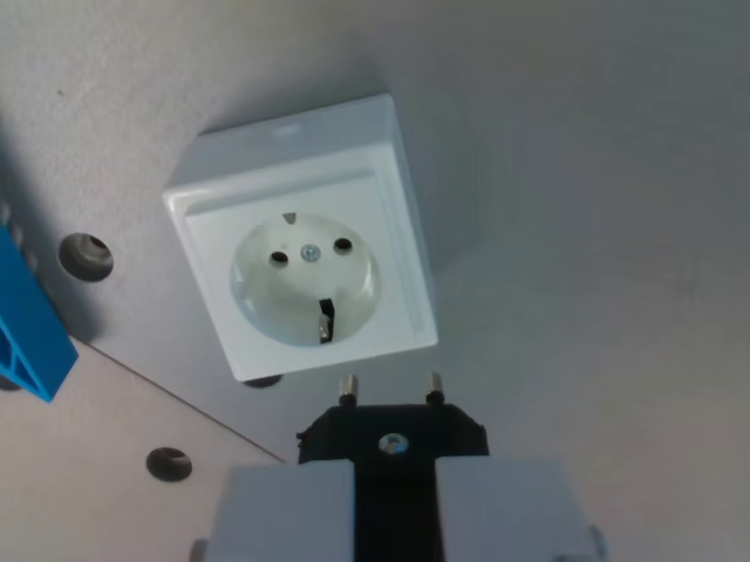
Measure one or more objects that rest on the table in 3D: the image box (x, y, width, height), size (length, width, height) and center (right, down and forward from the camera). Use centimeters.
- white power socket: [164, 95, 273, 286], [6.1, 6.0, 5.1], [-1.7, -1.5, 21.0] cm

